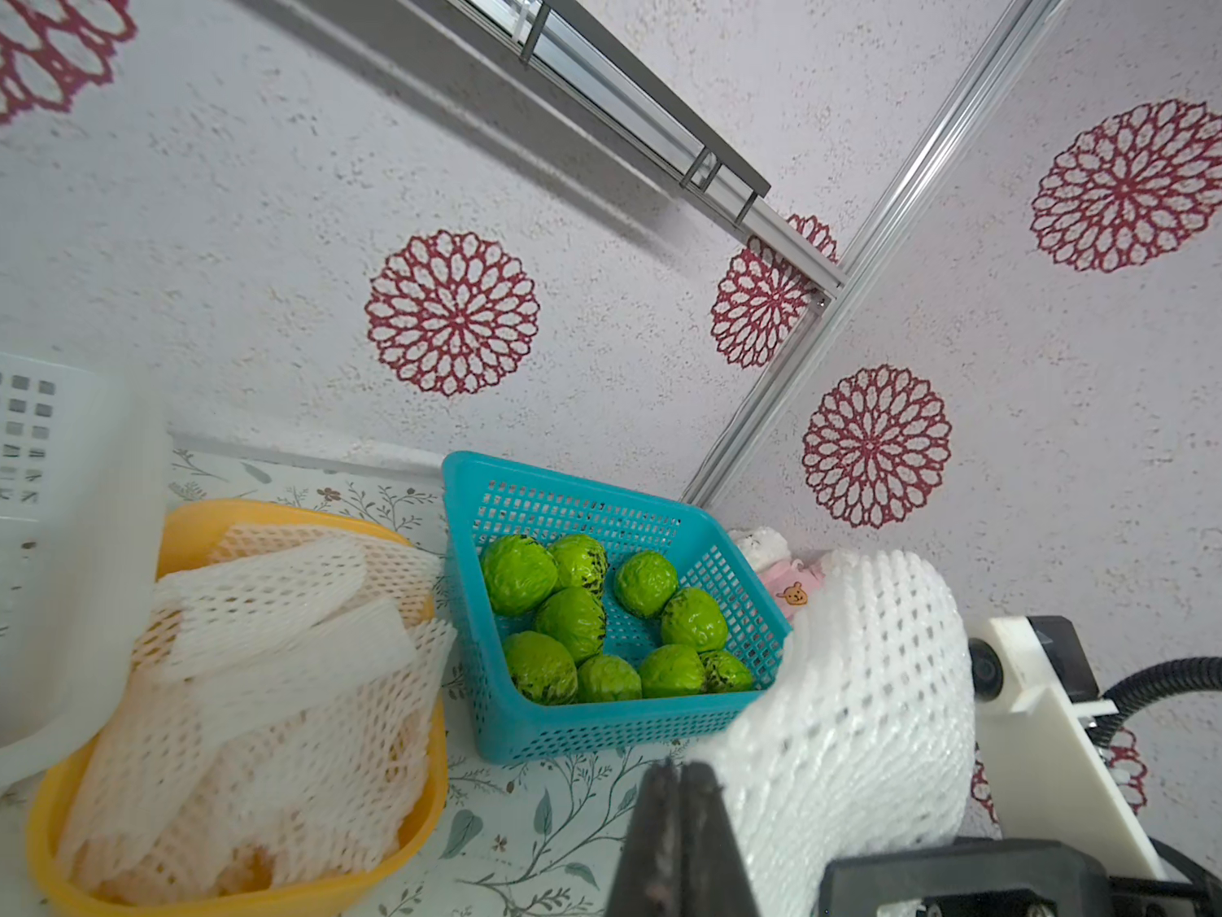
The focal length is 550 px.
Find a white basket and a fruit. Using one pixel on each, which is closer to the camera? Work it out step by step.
White basket: pixel (53, 438), depth: about 34.0 cm
Fruit: pixel (520, 567), depth: about 49.2 cm
Depths: 34.0 < 49.2
Closer to the camera: white basket
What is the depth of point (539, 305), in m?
0.599
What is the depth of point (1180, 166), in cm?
53.6
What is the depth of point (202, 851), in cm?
23.7
